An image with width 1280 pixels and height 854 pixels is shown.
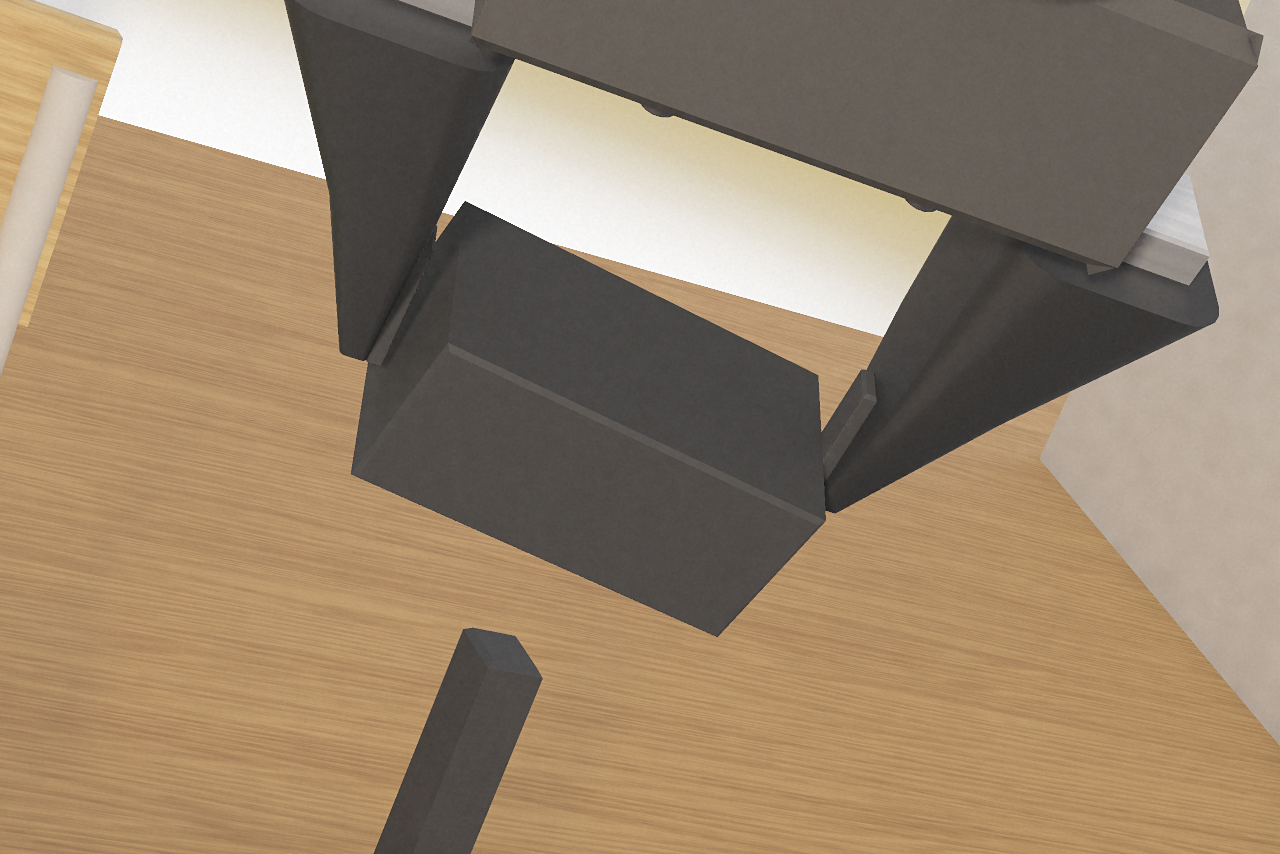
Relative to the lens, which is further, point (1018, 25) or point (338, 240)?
point (338, 240)

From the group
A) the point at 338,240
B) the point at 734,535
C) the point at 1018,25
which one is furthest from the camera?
the point at 734,535

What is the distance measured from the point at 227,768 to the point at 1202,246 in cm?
233.9

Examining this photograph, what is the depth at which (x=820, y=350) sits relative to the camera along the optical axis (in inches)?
211.97

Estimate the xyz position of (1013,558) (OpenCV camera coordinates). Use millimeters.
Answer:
(661, 233, 4439)

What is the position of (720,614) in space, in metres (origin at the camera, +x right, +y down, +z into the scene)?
(0.011, 0.026, 0.349)

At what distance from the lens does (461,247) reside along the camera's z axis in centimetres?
33.3

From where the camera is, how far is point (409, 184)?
30.4 centimetres

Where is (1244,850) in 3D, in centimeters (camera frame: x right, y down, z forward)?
(84.3, 59.1, 349.9)

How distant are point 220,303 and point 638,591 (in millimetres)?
3770

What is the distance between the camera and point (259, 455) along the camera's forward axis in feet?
11.360

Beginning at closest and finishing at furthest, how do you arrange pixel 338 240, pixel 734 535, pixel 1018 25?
pixel 1018 25, pixel 338 240, pixel 734 535

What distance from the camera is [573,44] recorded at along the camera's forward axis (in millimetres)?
278

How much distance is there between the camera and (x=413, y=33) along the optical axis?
0.949ft

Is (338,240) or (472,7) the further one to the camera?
(338,240)

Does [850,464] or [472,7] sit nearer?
[472,7]

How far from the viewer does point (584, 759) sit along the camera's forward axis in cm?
293.1

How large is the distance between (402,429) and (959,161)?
0.084 meters

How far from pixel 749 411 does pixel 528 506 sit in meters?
0.034

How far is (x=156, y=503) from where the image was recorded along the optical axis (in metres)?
3.159

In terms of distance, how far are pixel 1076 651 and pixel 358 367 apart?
1.247 meters

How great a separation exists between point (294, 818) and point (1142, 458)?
8.618 ft

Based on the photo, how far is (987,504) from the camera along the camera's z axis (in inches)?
185.75
